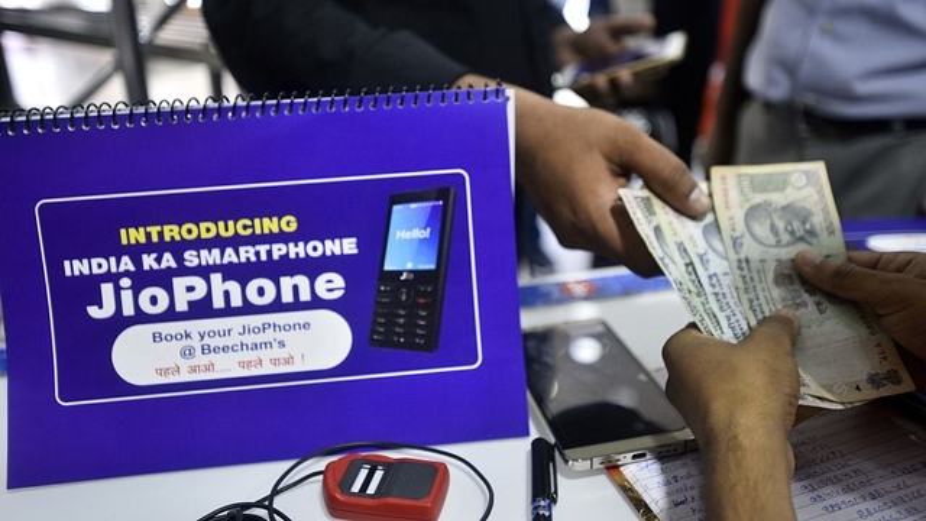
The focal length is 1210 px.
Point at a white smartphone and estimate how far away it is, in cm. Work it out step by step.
Position in the image: (599, 398)
Edge pixels: (525, 330), (669, 455)
Size in the image = sqrt((669 - 525)^2 + (455 - 330)^2) = 191 px
Physical size ≈ 11.5 cm
Depth = focal length * physical size / size in the image = 1210 * 11.5 / 191 = 72.9 cm
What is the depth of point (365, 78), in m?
0.83
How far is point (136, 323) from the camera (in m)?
0.68
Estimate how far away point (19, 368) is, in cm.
68.2
